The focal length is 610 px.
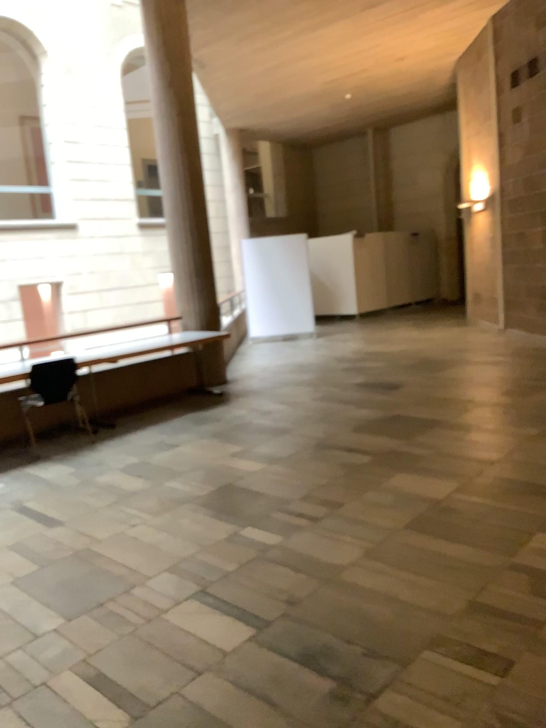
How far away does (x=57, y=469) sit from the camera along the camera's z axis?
15.9 feet

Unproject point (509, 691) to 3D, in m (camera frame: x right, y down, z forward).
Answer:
(0.78, 1.10, 2.05)

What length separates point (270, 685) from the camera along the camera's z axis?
2168mm

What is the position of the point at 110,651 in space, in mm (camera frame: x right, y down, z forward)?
(-652, 1157, 2455)

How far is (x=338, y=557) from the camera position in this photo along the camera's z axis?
3051mm

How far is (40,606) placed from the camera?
9.36 feet

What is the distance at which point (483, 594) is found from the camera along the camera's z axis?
2605 millimetres

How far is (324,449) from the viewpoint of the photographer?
4.73m

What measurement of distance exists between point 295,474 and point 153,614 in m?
1.75

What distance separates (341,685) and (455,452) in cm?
254

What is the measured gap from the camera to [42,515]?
3941 millimetres

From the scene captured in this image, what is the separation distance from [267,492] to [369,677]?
1.89 metres

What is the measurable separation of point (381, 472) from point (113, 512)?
1771 mm

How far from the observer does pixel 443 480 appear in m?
3.90

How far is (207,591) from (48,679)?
0.76 m

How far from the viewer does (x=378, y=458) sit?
14.5 feet

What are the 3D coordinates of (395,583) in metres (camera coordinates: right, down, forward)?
(0.54, 0.99, 2.76)
